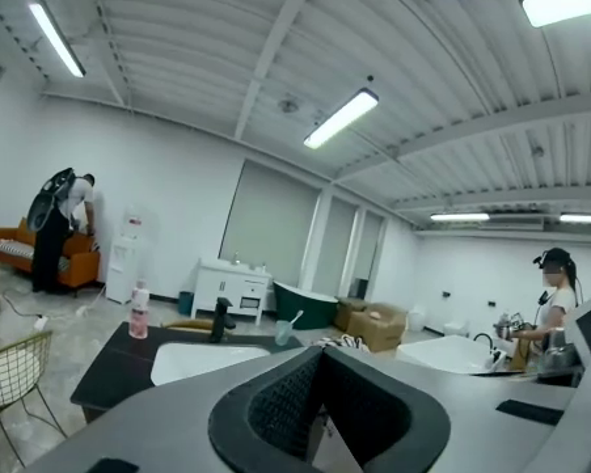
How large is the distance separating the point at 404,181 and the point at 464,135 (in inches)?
68.93

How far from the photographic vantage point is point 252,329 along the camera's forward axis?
8.428 feet

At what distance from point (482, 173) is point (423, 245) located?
113.55 inches

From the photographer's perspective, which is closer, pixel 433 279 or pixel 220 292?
pixel 220 292

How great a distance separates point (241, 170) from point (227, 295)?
79.02 inches

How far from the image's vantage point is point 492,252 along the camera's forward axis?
3040 millimetres

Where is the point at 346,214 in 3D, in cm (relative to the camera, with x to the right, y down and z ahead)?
(107.9, -48.3, 409.3)

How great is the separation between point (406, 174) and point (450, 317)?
3371 millimetres

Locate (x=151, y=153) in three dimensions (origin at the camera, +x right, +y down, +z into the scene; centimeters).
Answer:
(-221.6, -128.1, 261.7)

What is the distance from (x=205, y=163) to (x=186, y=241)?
1267 mm

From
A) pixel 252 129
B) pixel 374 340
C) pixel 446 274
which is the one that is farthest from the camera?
pixel 446 274

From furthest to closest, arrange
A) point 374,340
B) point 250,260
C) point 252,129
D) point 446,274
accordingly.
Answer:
point 446,274 > point 250,260 > point 252,129 > point 374,340

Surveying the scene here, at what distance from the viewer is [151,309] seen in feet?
7.61

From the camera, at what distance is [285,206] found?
3578mm

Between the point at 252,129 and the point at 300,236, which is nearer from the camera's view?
the point at 252,129

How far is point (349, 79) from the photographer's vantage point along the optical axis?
158.6 centimetres

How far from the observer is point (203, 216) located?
300.5 cm

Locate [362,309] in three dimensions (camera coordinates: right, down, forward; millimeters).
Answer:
(1147, 1270, 3149)

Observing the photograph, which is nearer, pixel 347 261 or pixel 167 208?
pixel 167 208

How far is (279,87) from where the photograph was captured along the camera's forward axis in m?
1.86

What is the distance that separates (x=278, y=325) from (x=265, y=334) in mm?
1899

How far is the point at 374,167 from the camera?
2740 mm

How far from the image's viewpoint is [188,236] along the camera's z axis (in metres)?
2.90
